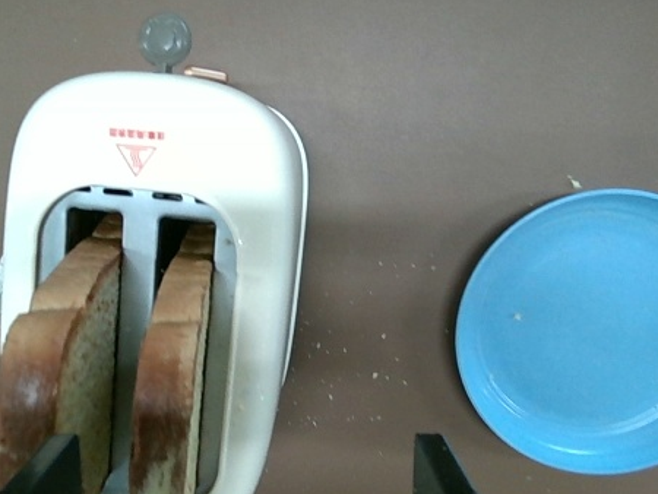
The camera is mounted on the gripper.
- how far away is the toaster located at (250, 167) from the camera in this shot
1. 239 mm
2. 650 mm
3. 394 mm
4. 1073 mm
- 1
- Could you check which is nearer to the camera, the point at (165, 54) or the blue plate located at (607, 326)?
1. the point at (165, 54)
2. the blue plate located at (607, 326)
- 1
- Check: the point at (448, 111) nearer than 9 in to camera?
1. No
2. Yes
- 1
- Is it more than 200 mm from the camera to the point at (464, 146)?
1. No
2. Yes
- 2
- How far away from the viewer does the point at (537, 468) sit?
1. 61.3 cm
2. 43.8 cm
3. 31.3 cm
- 2
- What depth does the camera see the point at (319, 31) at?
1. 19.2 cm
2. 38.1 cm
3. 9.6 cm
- 2
